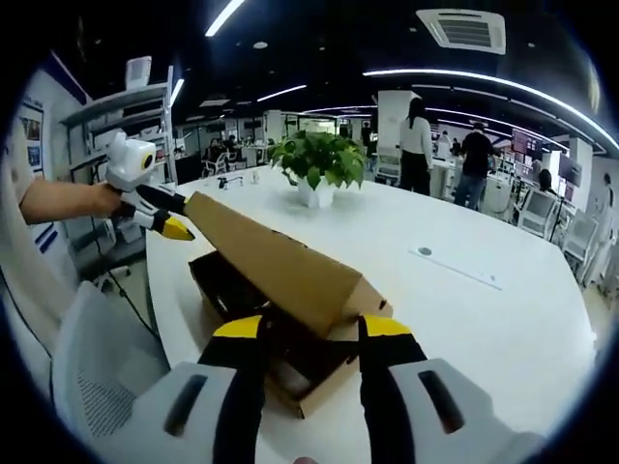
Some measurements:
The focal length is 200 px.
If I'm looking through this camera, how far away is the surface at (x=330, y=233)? 0.59 meters
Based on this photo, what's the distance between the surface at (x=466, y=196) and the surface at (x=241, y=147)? 5.66 meters
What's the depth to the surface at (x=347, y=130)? 5.46 meters
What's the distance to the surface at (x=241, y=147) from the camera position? 5.45 meters
